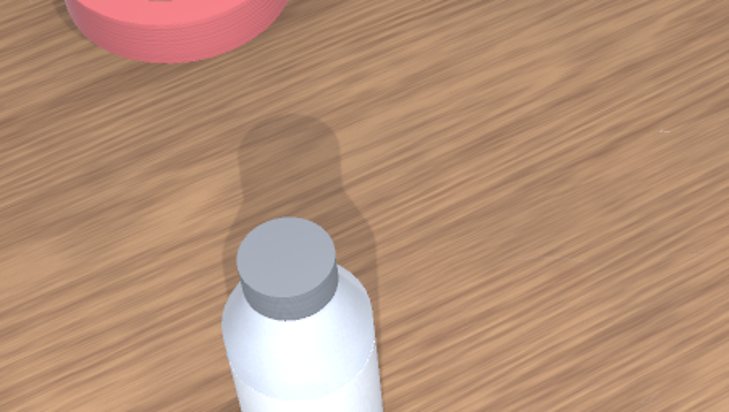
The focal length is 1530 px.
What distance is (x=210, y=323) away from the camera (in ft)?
1.939

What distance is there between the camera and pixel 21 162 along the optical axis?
646 millimetres

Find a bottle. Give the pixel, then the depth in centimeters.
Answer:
(304, 359), 47.9 centimeters

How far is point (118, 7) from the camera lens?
66.3cm

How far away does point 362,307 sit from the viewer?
491mm

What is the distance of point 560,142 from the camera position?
24.99 inches

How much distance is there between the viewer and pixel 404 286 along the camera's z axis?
596 mm

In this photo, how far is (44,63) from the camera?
679 millimetres
